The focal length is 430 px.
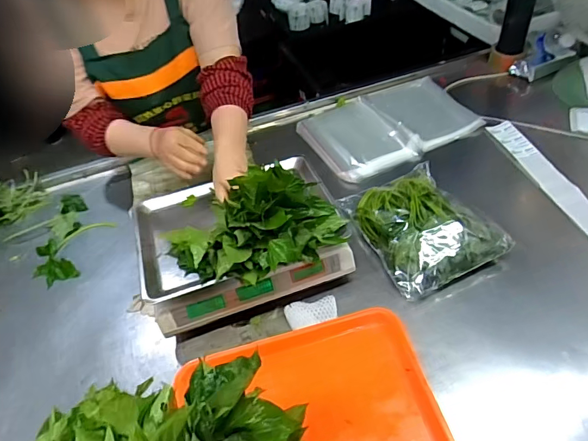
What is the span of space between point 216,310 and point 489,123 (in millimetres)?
677

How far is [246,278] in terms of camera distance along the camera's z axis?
0.646 meters

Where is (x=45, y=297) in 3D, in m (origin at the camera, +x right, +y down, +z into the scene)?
(-0.462, 0.145, 0.837)

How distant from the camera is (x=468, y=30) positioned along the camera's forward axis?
3.691 ft

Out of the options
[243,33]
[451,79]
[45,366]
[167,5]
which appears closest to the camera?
[45,366]

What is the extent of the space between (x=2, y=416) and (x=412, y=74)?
1089 millimetres

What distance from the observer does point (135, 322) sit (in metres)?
0.768

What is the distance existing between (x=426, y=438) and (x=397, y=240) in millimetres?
324

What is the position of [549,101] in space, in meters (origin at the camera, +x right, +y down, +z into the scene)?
(0.544, -0.252, 0.893)

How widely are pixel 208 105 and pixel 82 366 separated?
0.495m

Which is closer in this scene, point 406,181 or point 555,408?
point 555,408

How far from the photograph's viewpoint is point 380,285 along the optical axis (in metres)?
0.738

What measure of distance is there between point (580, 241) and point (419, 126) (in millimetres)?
388

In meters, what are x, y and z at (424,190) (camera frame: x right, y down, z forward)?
(0.233, -0.053, 0.764)

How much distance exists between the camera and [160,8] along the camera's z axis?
0.839m

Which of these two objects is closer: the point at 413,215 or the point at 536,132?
the point at 413,215

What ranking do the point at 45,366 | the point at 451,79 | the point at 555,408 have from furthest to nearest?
the point at 451,79, the point at 45,366, the point at 555,408

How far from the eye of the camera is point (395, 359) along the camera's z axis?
1.770 feet

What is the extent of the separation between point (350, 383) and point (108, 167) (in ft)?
2.605

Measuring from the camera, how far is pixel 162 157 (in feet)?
2.637

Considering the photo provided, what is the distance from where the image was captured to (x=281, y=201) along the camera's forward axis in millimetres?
655

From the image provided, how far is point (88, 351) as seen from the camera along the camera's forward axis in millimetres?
741
